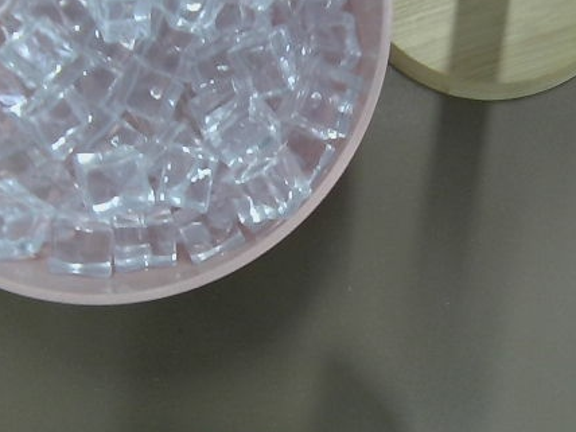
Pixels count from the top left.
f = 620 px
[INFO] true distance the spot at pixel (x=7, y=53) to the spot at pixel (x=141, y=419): 0.179 metres
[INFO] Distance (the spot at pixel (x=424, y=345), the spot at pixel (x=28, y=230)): 0.183 metres
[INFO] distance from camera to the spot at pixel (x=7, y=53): 0.274 metres
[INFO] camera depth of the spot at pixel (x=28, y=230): 0.244 metres
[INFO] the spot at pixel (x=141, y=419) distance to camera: 0.312 metres
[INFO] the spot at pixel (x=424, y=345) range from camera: 0.301 metres
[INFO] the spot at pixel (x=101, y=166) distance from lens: 0.260 metres
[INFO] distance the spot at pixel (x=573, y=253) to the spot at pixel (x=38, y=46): 0.263 metres
